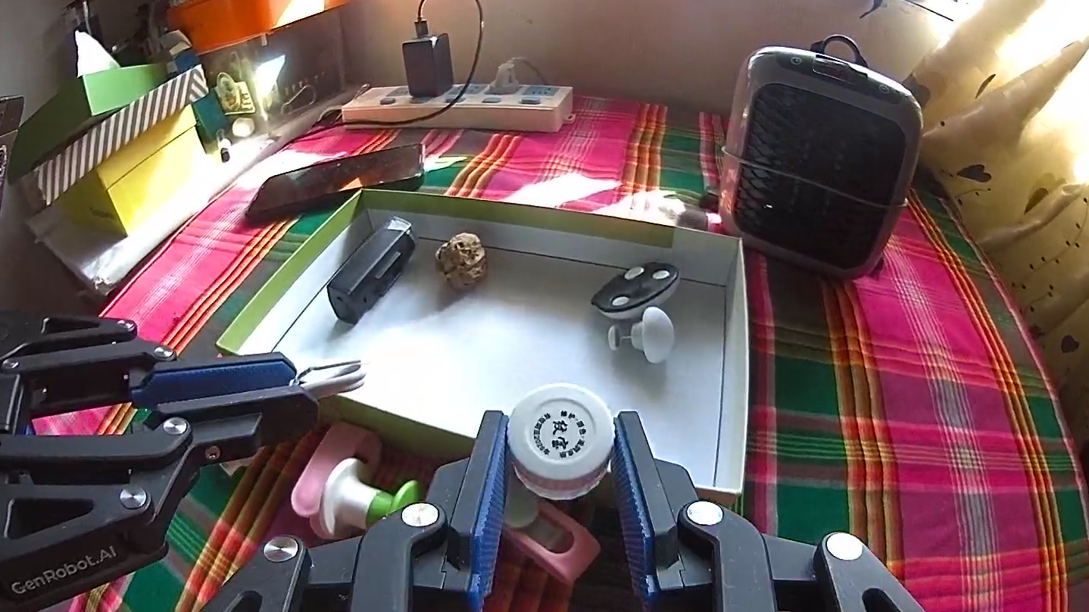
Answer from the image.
Which is closer to the camera if you compare the white cap and the tan knobbly nut?
Answer:
the white cap
Let me know whether the white cap exceeds 1 centimetre in width. Answer yes or no.
Answer:
yes
I'm curious how wide the tan knobbly nut is.
Answer:
3 centimetres
In three-dimensional space, how far apart are the black fob at (634, 287) and the plaid tabletop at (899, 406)?
Answer:
16 centimetres
Using depth, how far is the black block at (372, 270) from the tan knobbly nut at (462, 258)?
Answer:
5 centimetres
